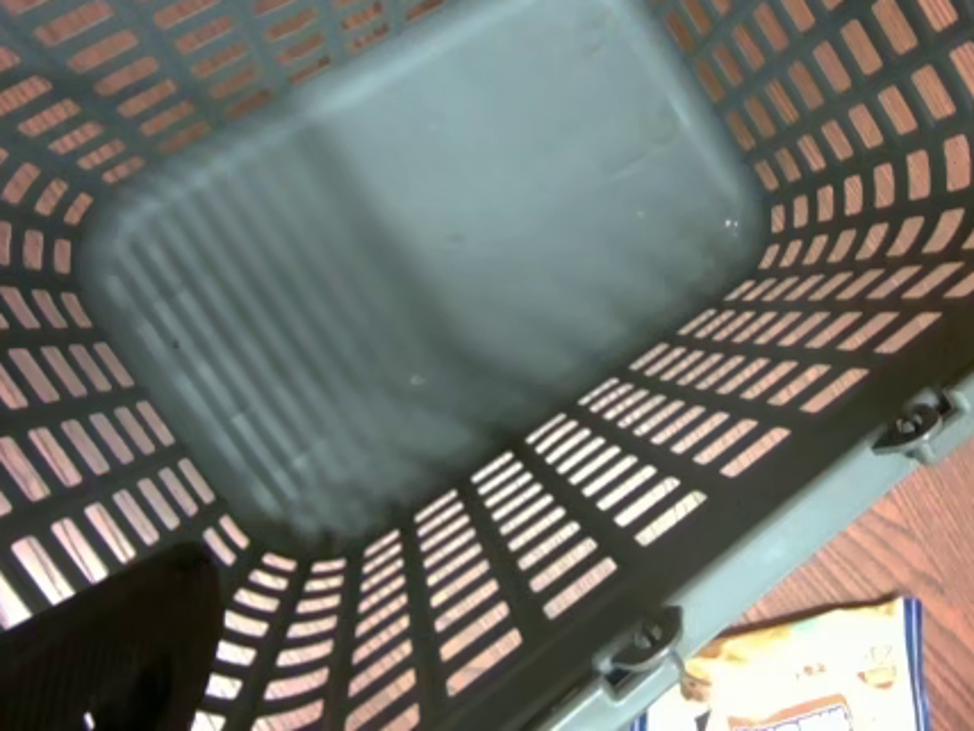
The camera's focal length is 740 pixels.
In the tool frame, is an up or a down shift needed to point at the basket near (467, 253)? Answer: It's down in the gripper's frame.
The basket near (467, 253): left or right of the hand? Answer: Confirmed: left.
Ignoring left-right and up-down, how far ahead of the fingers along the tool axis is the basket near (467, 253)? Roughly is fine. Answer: I'd say 0.34 metres.
